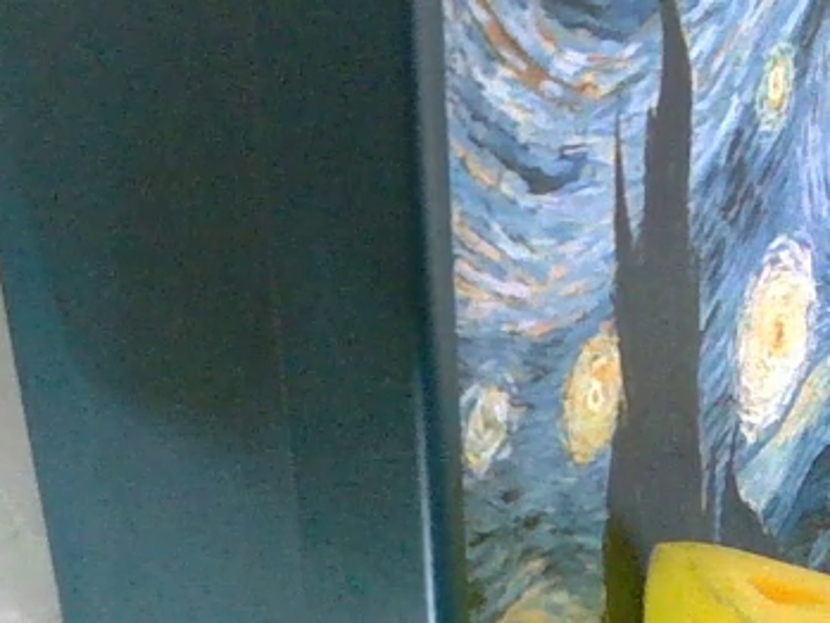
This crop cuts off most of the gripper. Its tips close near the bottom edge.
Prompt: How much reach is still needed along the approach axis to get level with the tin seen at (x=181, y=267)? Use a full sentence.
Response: To be level with the tin seen at (x=181, y=267), the gripper must still advance 5 millimetres.

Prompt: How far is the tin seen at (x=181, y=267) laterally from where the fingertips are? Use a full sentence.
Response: Centering the tool tip on the tin seen at (x=181, y=267) calls for a sideways translation of 10 millimetres left.

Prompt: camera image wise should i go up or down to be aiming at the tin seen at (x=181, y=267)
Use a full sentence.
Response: Per the wrist feed, pointing the jaws at the tin seen at (x=181, y=267) needs a move up.

